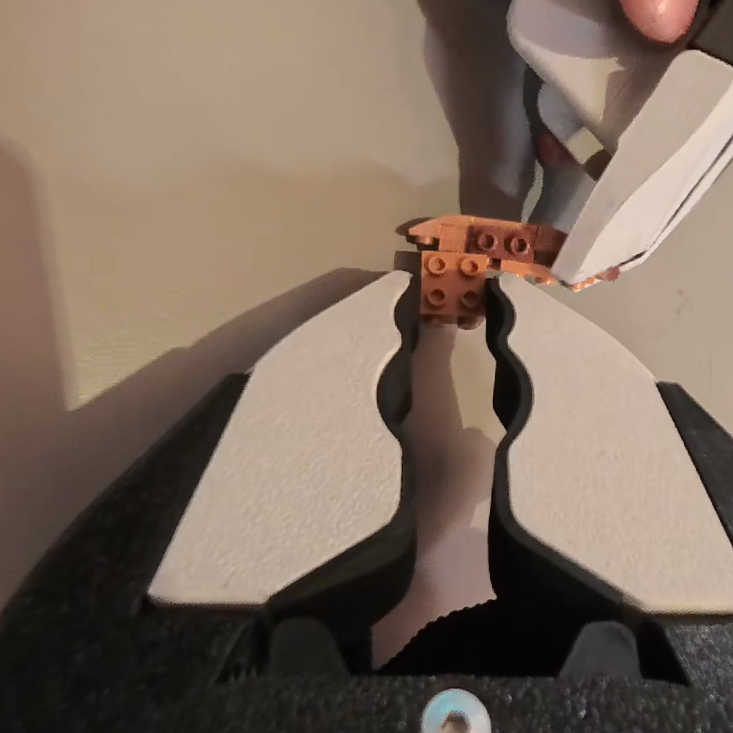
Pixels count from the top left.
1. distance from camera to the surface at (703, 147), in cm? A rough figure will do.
It's about 11 cm away.
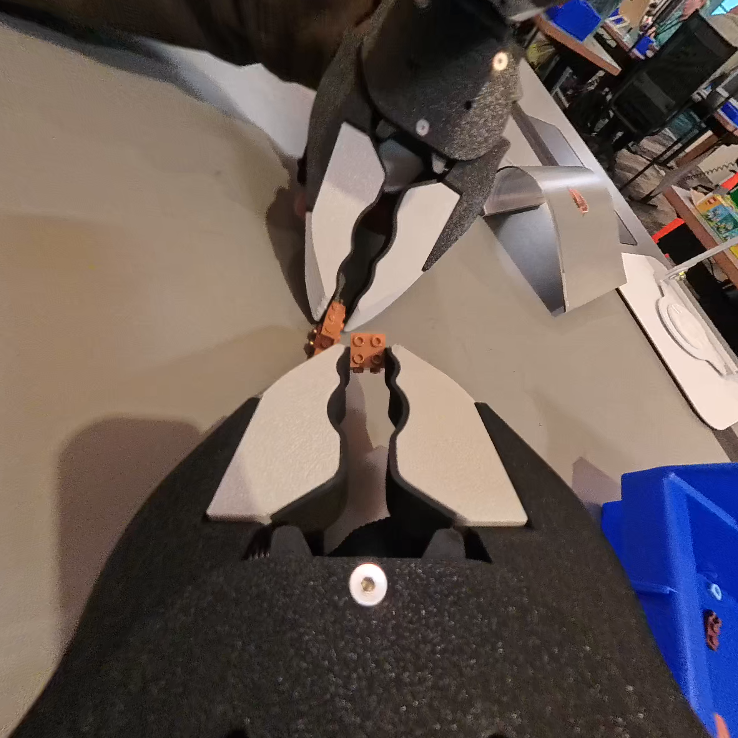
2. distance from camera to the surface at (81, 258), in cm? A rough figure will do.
It's about 15 cm away.
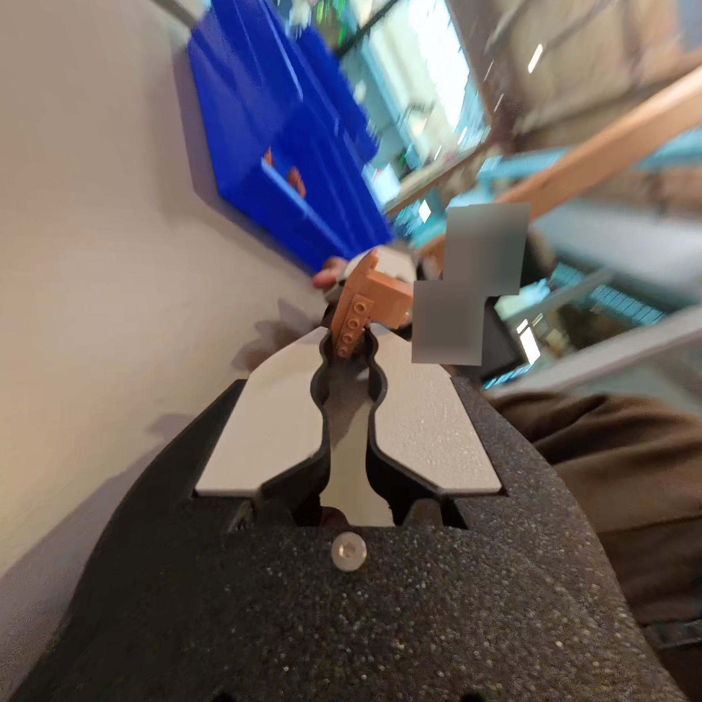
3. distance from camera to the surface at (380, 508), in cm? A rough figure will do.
It's about 25 cm away.
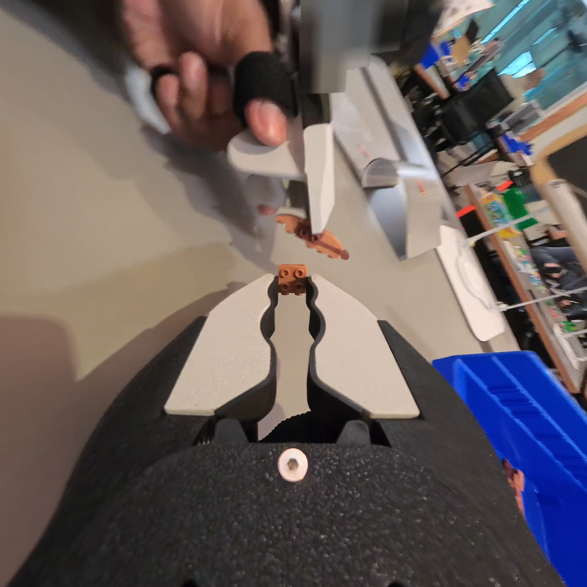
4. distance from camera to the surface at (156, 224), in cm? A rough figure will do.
It's about 17 cm away.
